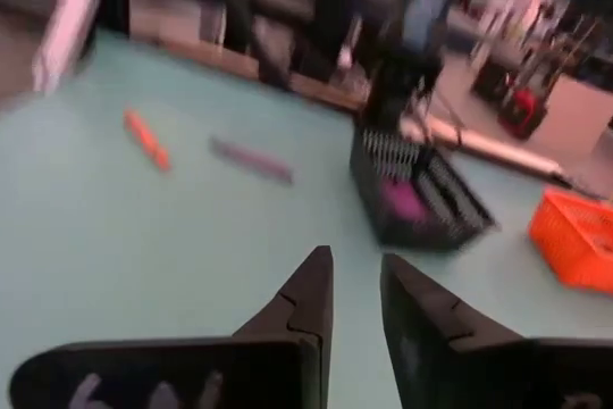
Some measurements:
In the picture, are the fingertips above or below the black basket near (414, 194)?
Below.
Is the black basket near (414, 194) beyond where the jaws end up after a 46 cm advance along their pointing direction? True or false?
False.
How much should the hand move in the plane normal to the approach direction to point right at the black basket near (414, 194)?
Right: 9.2 cm, then down: 8.2 cm.
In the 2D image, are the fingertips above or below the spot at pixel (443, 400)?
Above.
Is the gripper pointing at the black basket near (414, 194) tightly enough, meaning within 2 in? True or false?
False.
